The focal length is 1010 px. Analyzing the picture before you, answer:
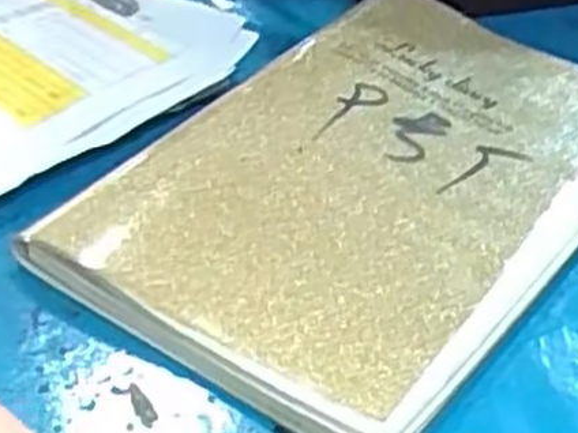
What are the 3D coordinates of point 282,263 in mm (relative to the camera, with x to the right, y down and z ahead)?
(-2, 18, 384)

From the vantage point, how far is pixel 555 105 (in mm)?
471

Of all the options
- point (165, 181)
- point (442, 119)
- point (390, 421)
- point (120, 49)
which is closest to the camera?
point (390, 421)

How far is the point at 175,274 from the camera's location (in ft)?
1.242

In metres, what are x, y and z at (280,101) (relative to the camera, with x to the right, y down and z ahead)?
(-0.004, -0.053, 0.462)

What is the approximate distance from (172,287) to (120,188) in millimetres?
65

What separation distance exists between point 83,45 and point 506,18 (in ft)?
0.778

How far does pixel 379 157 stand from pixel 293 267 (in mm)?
78

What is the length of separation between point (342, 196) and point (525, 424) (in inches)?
4.92

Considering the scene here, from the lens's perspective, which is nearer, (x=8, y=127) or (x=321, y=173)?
(x=321, y=173)

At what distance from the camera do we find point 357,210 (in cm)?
41.2

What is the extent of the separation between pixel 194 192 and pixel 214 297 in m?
0.061

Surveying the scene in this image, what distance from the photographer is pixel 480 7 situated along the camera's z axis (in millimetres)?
570

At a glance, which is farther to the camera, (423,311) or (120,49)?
(120,49)

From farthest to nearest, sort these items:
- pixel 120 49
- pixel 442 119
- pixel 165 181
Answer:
pixel 120 49 > pixel 442 119 > pixel 165 181

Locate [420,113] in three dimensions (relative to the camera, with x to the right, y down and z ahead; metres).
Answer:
(0.061, -0.047, 0.462)

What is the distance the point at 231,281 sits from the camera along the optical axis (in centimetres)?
37.5

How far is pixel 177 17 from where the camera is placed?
0.540m

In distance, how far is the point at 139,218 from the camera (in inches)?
15.85

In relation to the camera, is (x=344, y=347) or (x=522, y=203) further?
(x=522, y=203)

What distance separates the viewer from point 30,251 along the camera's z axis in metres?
0.398

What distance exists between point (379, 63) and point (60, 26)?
0.177 m

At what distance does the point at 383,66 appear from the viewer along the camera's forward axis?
0.485m
